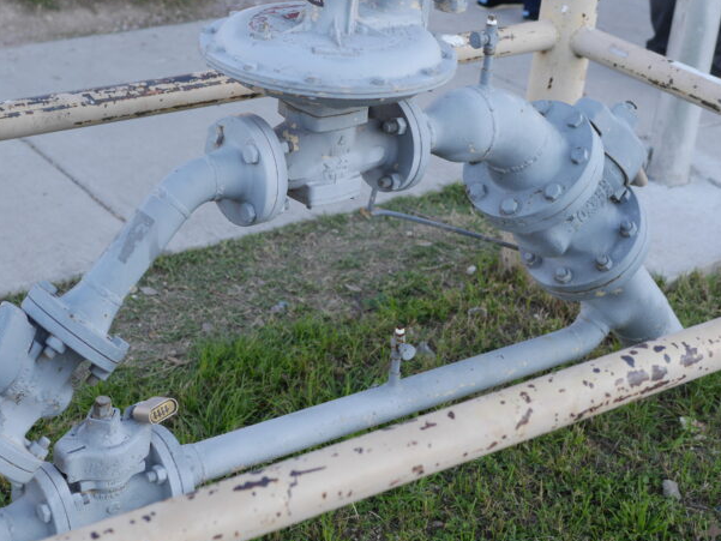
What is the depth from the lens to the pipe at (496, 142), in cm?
209.0
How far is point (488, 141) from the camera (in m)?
2.03
